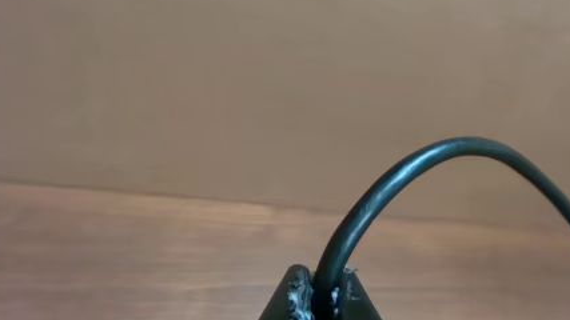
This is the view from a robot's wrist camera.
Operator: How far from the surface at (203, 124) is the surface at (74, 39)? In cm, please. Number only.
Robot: 20.5
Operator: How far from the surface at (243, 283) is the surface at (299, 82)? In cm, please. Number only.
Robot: 31.6
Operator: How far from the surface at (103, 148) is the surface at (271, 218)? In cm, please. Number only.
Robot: 29.7
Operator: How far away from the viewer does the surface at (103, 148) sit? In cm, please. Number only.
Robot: 68.7
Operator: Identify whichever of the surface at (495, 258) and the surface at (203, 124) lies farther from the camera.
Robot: surface at (495, 258)
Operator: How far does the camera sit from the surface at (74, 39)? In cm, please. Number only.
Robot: 56.9
